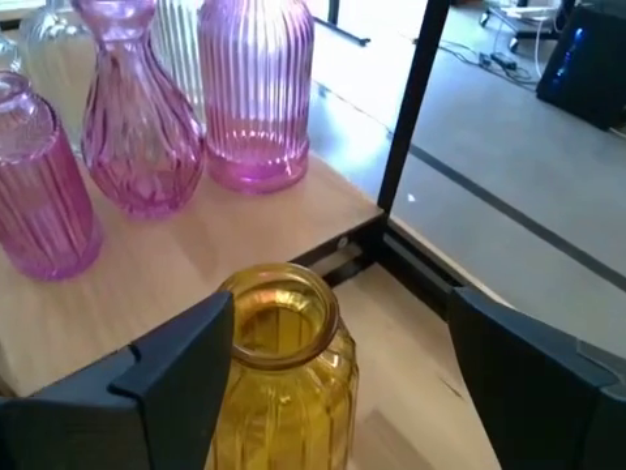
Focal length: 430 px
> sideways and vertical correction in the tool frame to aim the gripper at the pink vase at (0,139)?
126mm left and 34mm up
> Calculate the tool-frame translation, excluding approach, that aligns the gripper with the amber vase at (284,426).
16mm left and 38mm down
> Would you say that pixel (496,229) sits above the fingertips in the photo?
yes
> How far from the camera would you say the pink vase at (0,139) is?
~160mm
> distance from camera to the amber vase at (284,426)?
~121mm
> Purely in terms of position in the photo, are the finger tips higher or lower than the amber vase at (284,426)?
higher
